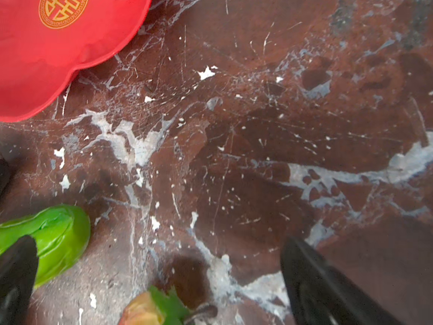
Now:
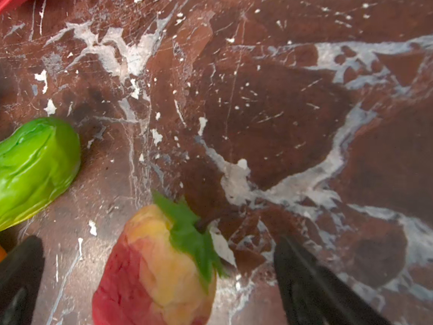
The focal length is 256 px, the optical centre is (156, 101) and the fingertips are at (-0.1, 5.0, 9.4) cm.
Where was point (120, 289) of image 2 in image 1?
out of view
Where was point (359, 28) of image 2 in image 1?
[322, 156]
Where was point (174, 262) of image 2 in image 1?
out of view
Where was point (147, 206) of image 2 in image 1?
[142, 291]
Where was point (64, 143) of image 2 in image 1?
[79, 232]
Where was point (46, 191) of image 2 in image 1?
[59, 268]
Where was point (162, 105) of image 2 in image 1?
[162, 196]
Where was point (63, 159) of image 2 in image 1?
[76, 244]
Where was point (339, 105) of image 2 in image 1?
[305, 219]
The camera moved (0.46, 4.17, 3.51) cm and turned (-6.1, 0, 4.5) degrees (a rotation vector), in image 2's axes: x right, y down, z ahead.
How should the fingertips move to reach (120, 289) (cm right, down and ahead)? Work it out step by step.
In image 1: out of view, so can't triangulate
Depth by eye ~ 10.3 cm
Right of the camera ~ -1.4 cm
Down from the camera ~ 7.1 cm
From the fingertips = (right, down, depth) - fingertips = (-1.4, 7.1, 10.3) - (-0.1, 5.0, 9.4) = (-1.3, 2.1, 0.9) cm
Between the fingers? no
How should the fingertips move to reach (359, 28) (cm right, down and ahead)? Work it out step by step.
In image 1: (322, 156)
Lens distortion: small, but non-square pixels can throw off triangulation
Depth by eye ~ 13.0 cm
Right of the camera ~ 10.4 cm
Down from the camera ~ -3.5 cm
From the fingertips = (right, down, depth) - fingertips = (10.4, -3.5, 13.0) - (-0.1, 5.0, 9.4) = (10.5, -8.5, 3.6) cm
Between the fingers? no
